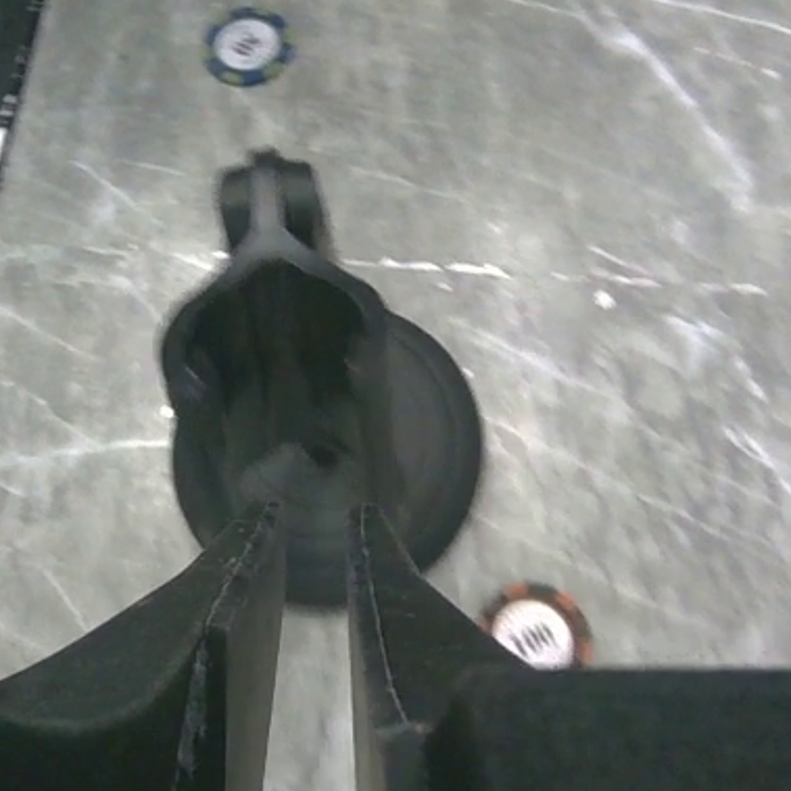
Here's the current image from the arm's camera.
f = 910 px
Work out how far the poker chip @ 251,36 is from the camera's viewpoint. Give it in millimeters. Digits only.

399

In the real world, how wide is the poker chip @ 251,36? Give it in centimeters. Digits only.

3.8

